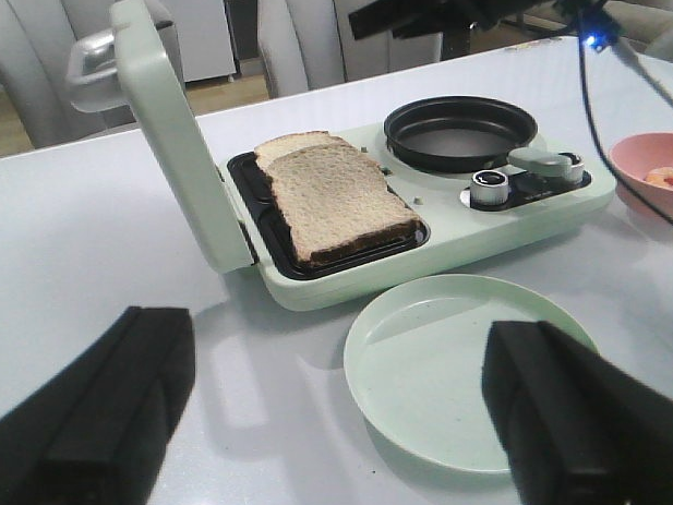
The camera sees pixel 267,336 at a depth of 453 millimeters.
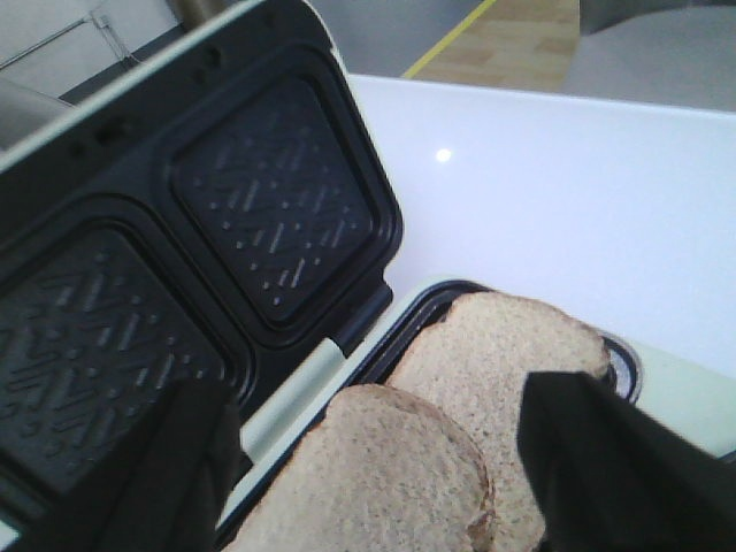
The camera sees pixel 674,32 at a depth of 1163 millimeters.
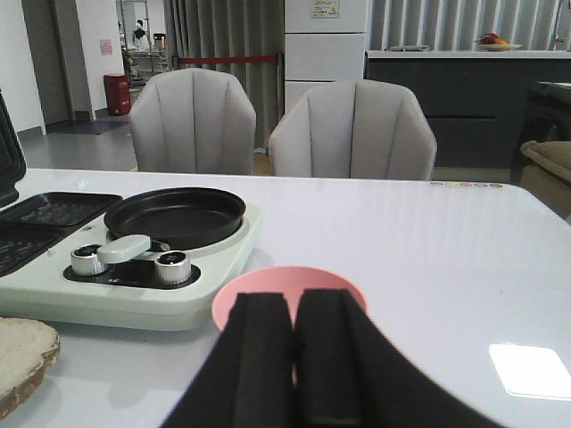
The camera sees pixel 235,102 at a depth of 1734 millimeters.
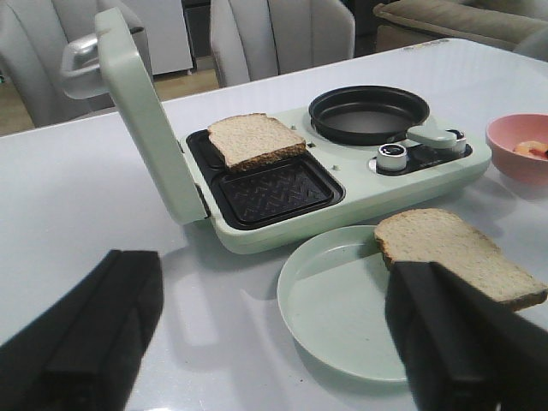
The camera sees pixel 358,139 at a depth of 536 millimeters.
